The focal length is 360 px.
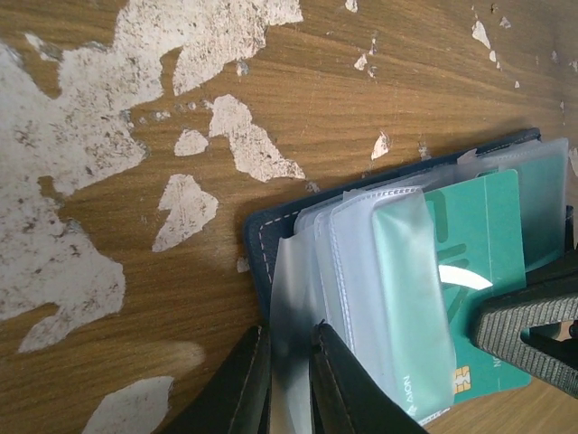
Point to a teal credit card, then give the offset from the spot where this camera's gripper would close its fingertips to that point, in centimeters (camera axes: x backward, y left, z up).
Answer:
(479, 236), offset (-2.1, -6.2, 2.9)

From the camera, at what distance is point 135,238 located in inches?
3.02

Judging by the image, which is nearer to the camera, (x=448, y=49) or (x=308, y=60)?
(x=308, y=60)

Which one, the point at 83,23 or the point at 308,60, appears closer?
the point at 83,23

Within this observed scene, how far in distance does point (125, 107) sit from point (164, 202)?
0.070 feet

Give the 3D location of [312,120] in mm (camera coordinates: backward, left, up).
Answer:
(-99, -7, 28)

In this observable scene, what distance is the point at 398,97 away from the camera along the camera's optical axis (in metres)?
0.12

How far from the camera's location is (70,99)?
0.221ft

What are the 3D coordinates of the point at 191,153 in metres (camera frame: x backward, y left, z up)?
(-0.081, 0.022, 0.015)

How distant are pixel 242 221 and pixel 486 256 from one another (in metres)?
0.08

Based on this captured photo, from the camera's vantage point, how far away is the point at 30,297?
6.8 centimetres

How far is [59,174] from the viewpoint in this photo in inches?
2.67

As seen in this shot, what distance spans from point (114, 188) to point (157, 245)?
0.61 inches

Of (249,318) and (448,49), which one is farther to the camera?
(448,49)

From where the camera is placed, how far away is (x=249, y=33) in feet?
0.28

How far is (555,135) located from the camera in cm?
18.4

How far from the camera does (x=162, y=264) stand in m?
0.08

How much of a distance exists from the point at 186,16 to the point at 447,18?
0.10 meters
